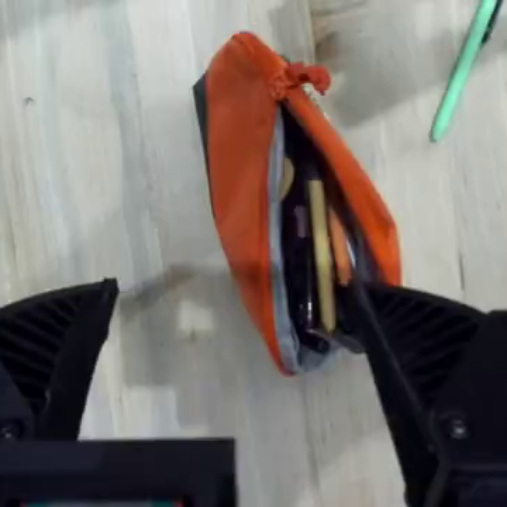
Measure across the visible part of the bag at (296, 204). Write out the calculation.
Physical span ≈ 22.5 cm
Endpoints: (231, 38), (353, 350)
Span in the image = √((353 - 231)² + (350 - 38)²) = 335 px
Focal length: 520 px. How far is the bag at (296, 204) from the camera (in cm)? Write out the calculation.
Distance = focal length · physical span / span in the image = 520 · 22.5 / 335 = 34.9 cm
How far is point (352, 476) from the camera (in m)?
0.40
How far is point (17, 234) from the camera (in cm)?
39.7
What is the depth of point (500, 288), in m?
0.40
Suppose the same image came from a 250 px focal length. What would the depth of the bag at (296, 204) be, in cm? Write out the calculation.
Distance = focal length · physical span / span in the image = 250 · 22.5 / 335 = 16.8 cm
